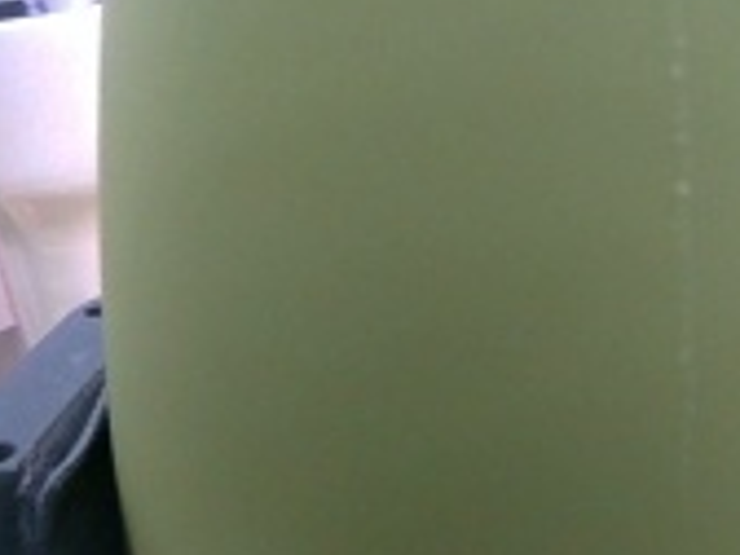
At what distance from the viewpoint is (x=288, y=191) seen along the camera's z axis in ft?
0.18

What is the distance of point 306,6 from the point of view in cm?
5.2

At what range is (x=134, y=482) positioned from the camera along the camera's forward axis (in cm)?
7.1

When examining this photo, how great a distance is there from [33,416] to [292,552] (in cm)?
2.9

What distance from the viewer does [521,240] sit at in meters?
0.05

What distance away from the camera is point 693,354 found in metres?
0.05

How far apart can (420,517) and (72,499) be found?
0.03 meters

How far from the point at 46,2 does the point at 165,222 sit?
244 millimetres

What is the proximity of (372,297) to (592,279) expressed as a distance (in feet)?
0.04

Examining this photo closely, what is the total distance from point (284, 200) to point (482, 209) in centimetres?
1.2

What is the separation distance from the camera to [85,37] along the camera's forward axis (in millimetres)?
274

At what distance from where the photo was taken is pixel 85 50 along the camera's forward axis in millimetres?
275

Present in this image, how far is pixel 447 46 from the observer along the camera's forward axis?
0.163 feet

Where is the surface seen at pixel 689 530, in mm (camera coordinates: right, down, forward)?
(18, 15, 54)

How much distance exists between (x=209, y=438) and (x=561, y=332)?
0.079 ft

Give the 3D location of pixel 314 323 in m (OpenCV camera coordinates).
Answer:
(-0.003, 0.003, 0.056)

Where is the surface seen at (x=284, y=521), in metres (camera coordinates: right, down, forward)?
(-0.005, 0.015, 0.060)

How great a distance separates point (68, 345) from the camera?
0.09 m
